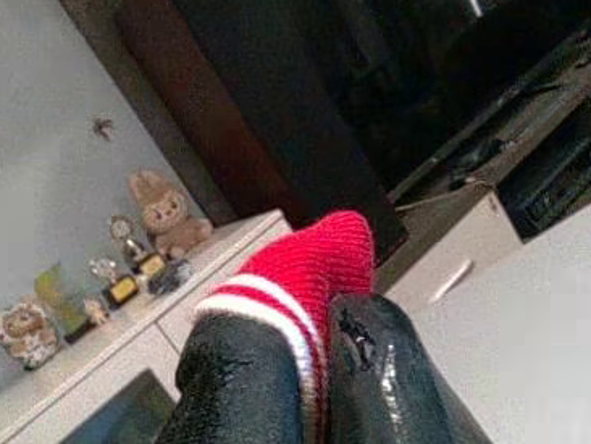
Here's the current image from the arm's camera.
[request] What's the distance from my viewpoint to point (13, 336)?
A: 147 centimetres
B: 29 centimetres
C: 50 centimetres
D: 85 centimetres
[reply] A
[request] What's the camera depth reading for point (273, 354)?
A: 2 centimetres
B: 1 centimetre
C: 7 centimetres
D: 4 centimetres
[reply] C
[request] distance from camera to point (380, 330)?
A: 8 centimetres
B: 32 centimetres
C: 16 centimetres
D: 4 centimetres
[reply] A
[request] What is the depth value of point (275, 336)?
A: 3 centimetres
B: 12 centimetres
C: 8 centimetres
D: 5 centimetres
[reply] C
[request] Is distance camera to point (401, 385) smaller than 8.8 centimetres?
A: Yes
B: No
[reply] A
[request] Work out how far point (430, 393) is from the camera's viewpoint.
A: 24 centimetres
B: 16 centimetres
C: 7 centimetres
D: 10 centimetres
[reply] C
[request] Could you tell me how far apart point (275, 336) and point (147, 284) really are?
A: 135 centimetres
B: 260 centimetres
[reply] A
